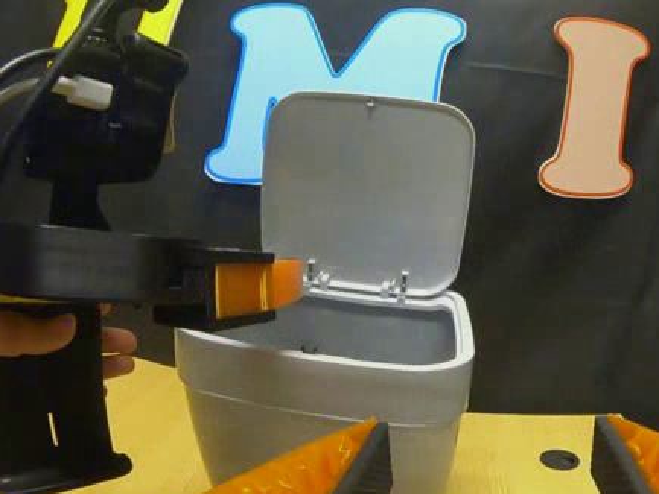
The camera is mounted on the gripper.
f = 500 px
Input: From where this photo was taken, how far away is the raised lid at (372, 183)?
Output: Along the camera's viewing axis, the raised lid at (372, 183) is 16.8in out.
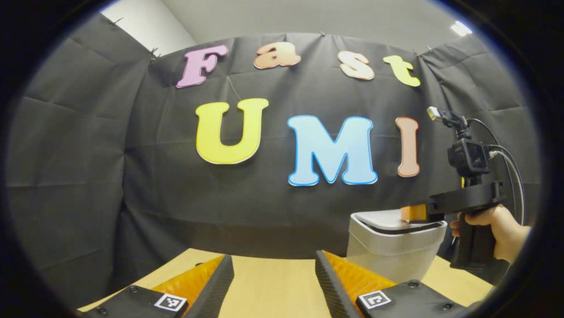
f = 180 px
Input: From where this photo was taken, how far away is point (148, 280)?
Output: Along the camera's viewing axis, point (148, 280) is 14.1in out.
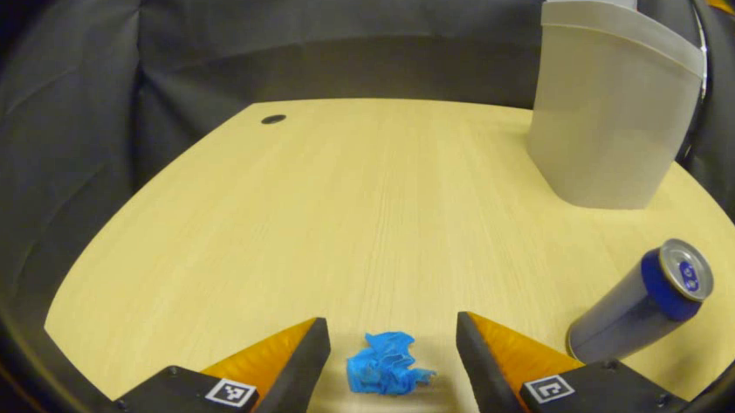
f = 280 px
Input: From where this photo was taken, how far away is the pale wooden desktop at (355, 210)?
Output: Along the camera's viewing axis, the pale wooden desktop at (355, 210) is 12.5in out.
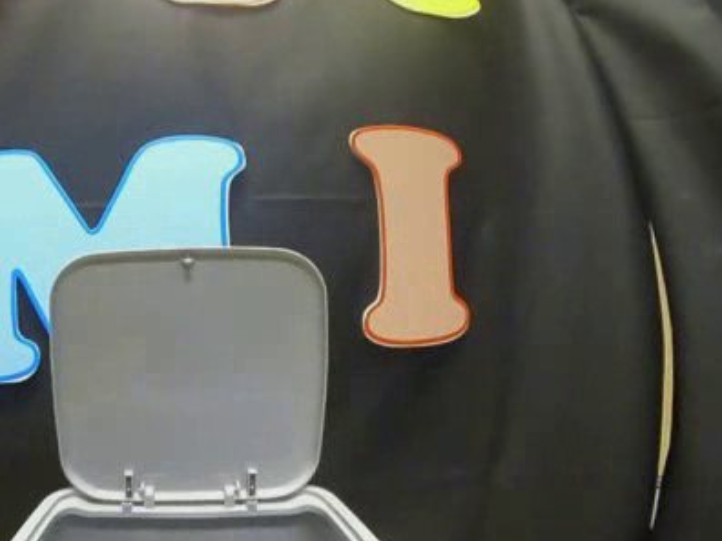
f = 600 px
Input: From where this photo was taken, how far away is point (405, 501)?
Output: Along the camera's viewing axis, point (405, 501) is 26.0in out.
